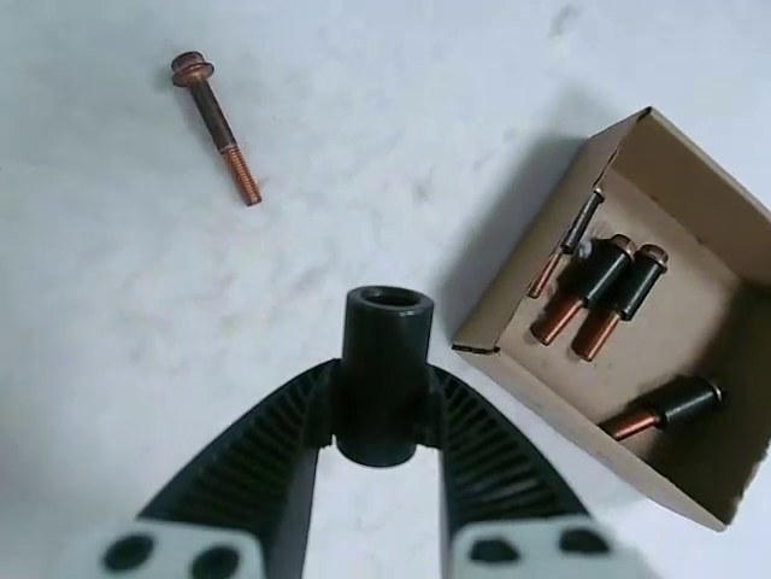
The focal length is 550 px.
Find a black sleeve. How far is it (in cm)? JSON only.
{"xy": [386, 362], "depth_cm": 11.5}
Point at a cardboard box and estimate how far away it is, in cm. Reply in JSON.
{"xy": [675, 158], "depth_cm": 28.2}
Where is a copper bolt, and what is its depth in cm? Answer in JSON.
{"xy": [216, 127], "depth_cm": 25.1}
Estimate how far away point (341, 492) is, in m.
0.265
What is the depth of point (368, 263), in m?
0.274
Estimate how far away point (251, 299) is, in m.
0.261
